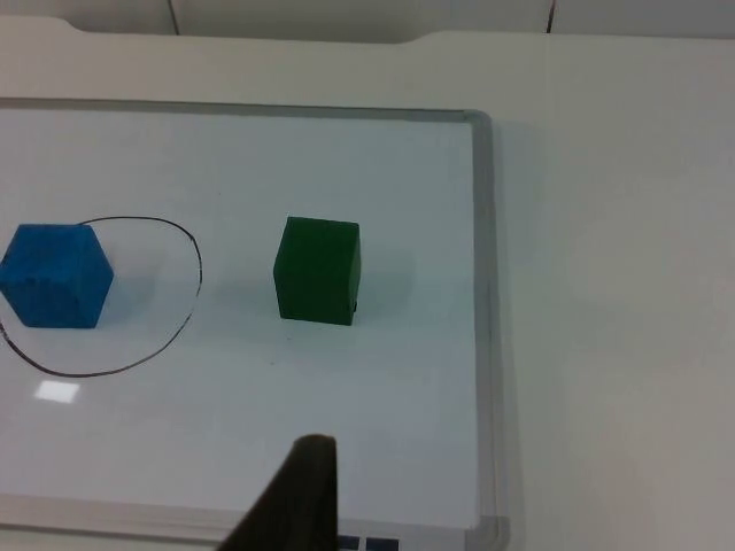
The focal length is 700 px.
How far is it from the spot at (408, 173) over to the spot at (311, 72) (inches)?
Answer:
7.0
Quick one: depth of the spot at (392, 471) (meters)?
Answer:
0.403
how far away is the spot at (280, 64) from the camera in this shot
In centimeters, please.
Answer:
68.5
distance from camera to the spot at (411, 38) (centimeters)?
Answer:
74.5
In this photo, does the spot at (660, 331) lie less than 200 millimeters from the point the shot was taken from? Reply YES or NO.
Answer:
NO
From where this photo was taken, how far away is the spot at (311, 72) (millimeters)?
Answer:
674
